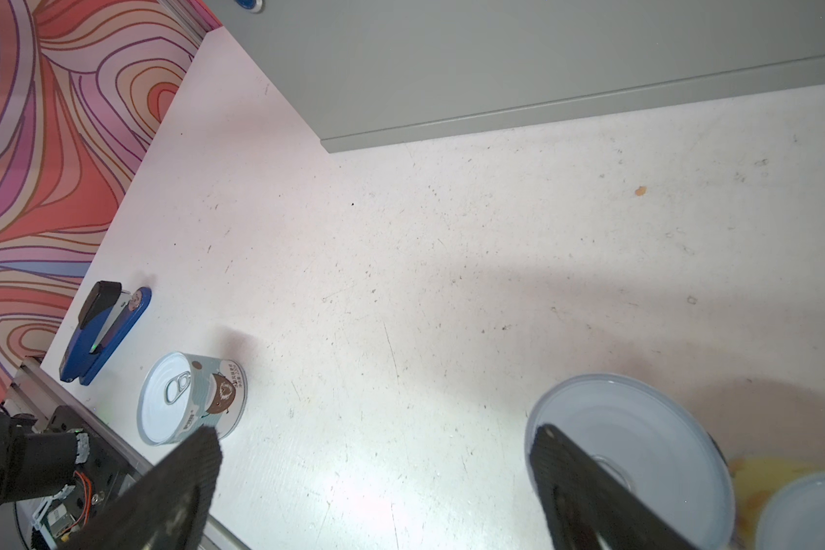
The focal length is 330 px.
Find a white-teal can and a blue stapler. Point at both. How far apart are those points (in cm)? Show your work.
White-teal can: at (194, 392), depth: about 28.6 cm
Blue stapler: at (112, 309), depth: about 44.6 cm
Offset across the image: about 20.4 cm
Depth offset = 44.6 - 28.6 = 16.0 cm
Distance = sqrt(offset across the image^2 + depth offset^2) = sqrt(20.4^2 + 16.0^2) = 25.9 cm
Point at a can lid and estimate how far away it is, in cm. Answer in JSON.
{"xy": [632, 429], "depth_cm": 14.9}
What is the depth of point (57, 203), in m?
0.606
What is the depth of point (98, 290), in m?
0.429
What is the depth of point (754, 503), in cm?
13.2
